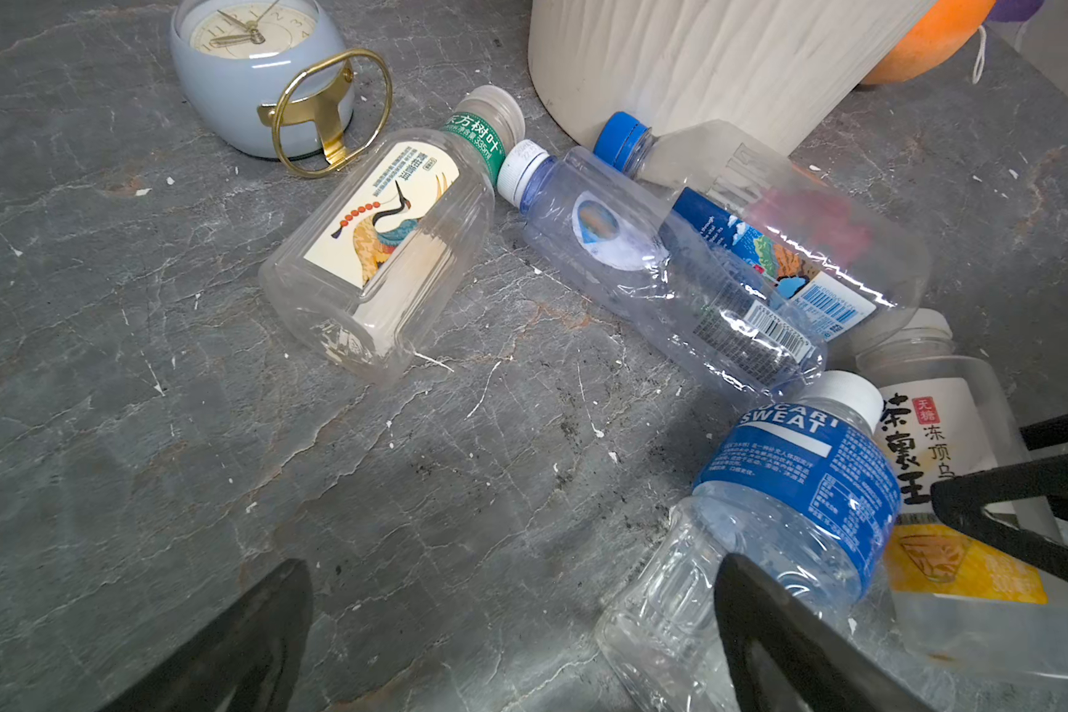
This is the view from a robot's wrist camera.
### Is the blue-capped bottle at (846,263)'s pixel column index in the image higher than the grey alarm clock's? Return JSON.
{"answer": "yes"}

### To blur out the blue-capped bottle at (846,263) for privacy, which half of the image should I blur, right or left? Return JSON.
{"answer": "right"}

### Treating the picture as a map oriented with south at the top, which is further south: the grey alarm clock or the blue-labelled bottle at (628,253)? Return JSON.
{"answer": "the grey alarm clock"}

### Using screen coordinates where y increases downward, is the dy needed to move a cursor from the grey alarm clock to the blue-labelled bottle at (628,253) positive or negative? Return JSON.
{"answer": "positive"}

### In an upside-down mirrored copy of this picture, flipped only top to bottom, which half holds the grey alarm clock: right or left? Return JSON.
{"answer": "left"}

